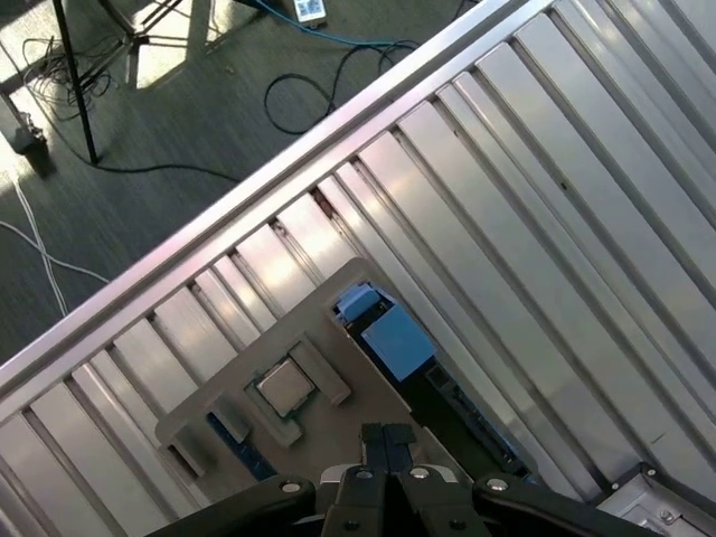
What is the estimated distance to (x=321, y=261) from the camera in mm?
347

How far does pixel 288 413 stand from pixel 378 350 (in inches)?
6.60

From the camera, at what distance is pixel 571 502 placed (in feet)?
0.335

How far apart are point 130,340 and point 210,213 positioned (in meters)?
0.117

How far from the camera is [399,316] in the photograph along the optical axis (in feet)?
0.616

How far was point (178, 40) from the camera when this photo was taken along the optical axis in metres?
1.198

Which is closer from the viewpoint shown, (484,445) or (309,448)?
(484,445)

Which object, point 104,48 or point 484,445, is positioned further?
point 104,48

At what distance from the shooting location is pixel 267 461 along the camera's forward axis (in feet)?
1.087

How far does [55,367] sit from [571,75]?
0.469 m

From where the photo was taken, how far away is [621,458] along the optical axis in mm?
346

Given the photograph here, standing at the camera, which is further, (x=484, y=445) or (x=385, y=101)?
(x=385, y=101)

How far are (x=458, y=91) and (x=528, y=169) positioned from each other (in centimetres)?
8.5

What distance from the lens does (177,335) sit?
0.344m

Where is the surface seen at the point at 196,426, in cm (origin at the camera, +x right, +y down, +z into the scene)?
(-11.9, 11.5, 33.2)

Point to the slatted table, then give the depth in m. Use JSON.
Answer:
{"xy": [582, 224], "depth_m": 0.353}

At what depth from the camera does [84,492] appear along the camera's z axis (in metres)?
0.339

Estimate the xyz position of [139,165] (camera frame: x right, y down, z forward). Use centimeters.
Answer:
(-58.2, -29.2, 118.8)
